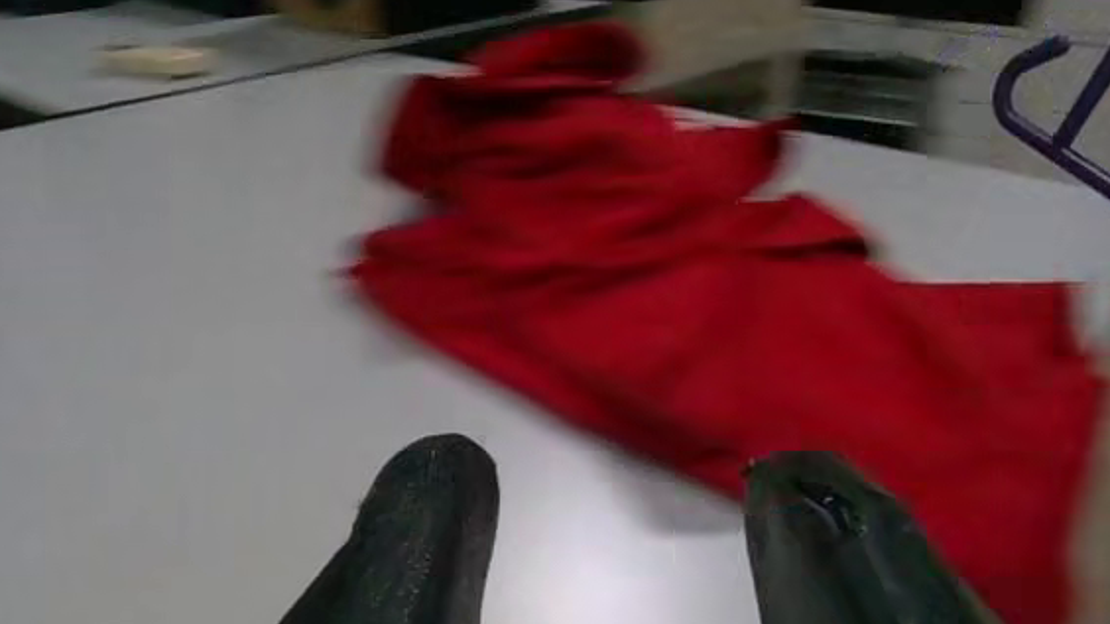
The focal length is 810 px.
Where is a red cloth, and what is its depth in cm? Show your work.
Position in the image: (595, 266)
Edge pixels: (399, 115), (1076, 492)
Apparent size = sqrt((1076 - 399)^2 + (492 - 115)^2) = 775 px
Real size ≈ 27.0 cm
Distance = focal length * real size / apparent size = 810 * 27.0 / 775 = 28.2 cm
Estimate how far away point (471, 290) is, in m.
0.31
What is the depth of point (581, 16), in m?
0.96
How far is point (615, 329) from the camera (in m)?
0.27
